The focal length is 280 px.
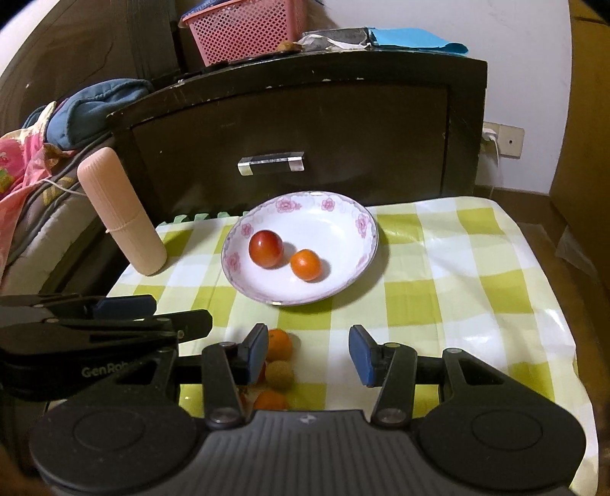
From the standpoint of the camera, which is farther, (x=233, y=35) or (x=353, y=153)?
(x=233, y=35)

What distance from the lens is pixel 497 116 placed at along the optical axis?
568mm

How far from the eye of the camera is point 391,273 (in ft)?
1.031

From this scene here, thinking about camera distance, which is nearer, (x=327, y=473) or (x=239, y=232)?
(x=327, y=473)

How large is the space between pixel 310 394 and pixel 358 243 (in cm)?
18.2

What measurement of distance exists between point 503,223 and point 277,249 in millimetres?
306

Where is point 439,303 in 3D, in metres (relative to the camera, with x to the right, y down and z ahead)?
(0.138, 0.040, 0.274)

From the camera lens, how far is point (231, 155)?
1.232 ft

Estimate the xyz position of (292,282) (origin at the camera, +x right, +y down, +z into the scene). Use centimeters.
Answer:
(-1.7, 2.0, 32.3)

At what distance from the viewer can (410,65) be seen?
0.244 metres

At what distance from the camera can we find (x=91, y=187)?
10.18 inches

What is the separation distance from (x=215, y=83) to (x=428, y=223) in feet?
1.086

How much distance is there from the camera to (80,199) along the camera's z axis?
1.094 feet

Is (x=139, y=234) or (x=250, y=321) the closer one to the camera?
(x=250, y=321)

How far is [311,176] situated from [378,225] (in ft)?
0.375

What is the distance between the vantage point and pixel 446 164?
32.5 centimetres

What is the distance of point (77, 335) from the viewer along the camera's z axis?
0.088 metres
